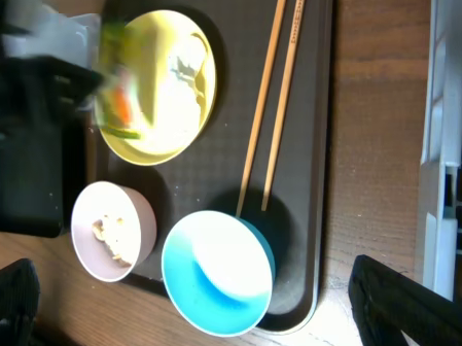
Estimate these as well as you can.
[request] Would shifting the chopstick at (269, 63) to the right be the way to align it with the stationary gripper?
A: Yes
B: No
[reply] B
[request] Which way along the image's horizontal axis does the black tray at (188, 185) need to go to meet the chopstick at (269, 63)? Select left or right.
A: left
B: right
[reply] B
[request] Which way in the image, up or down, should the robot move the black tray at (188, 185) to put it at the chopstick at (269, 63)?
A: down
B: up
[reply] B
